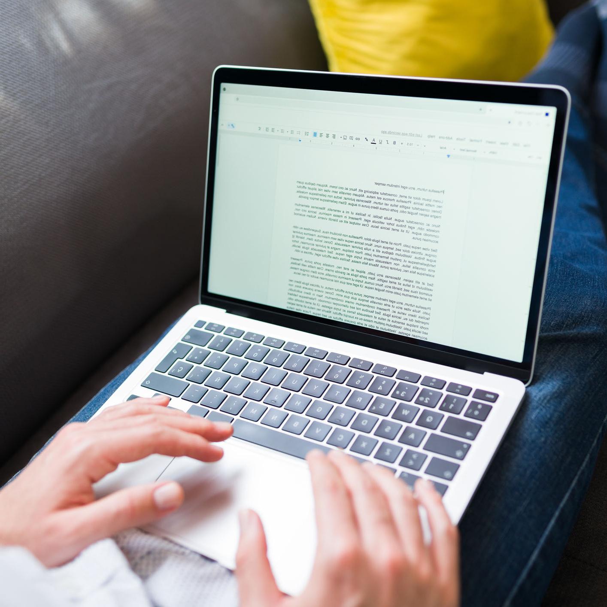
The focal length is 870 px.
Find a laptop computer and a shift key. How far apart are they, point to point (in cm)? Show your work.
Laptop computer: at (356, 292), depth ~ 68.6 cm
Shift key: at (165, 384), depth ~ 68.5 cm
Gap across the image ~ 16.7 cm
Depth gap = 68.6 - 68.5 = 0.1 cm
Distance = sqrt(gap across the image**2 + depth gap**2) = sqrt(16.7**2 + 0.1**2) = 16.7 cm
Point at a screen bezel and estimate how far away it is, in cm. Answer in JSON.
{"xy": [397, 89], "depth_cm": 64.5}
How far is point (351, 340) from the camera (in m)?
0.691
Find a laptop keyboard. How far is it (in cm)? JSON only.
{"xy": [323, 402], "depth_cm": 63.9}
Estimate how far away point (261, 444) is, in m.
0.621
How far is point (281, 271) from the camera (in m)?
0.717
